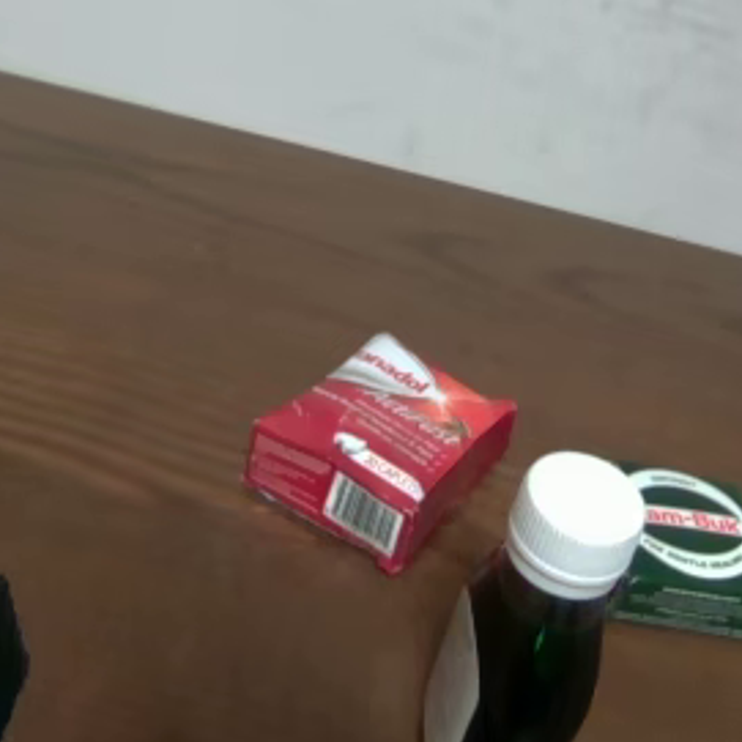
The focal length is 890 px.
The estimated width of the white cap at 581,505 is 3cm.
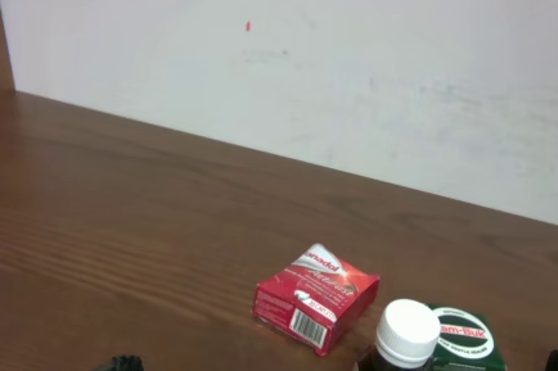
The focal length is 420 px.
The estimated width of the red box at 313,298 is 7cm.
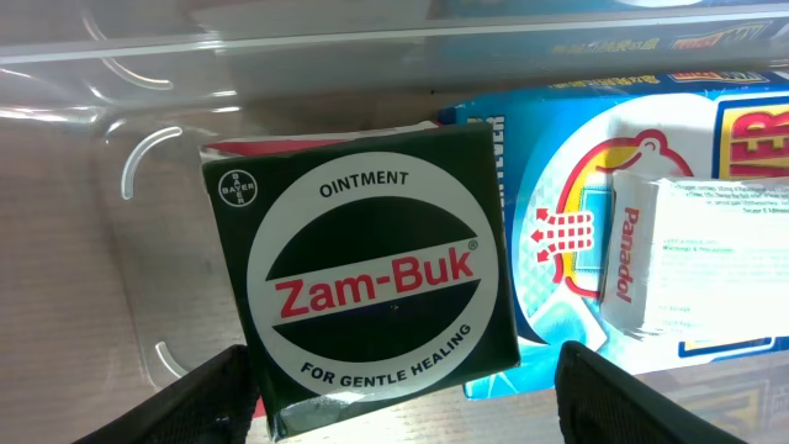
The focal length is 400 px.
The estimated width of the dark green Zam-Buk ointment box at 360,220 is 6cm.
